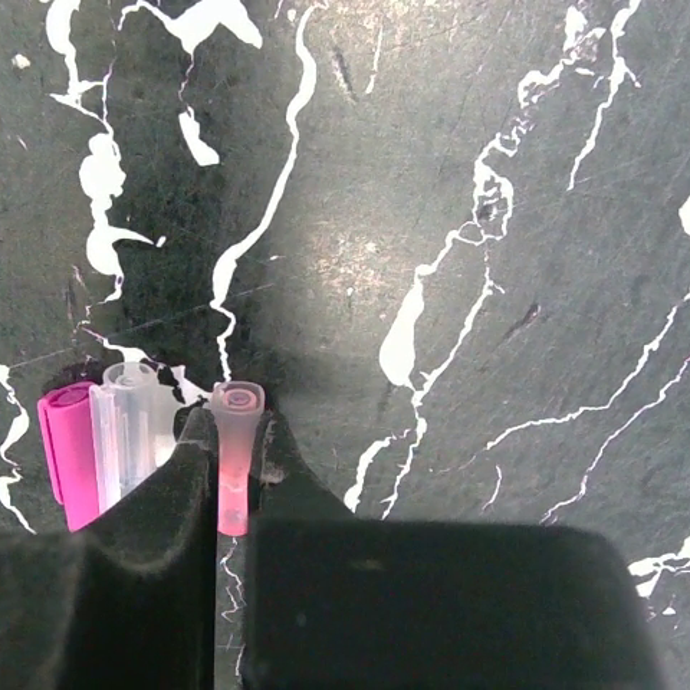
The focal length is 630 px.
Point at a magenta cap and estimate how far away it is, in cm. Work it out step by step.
Position in the image: (65, 410)
Opposite edges: (46, 456), (94, 455)
Size in pixels = √((94 − 46)² + (456 − 455)²) = 48 px
True size ≈ 1.1 cm
Distance = focal length × true size ÷ size in pixels = 630 × 1.1 ÷ 48 = 14.4 cm
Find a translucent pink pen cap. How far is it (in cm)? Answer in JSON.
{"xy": [237, 396], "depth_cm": 14.0}
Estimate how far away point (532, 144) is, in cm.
12.5
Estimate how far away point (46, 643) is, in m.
0.034
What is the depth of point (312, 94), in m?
0.116
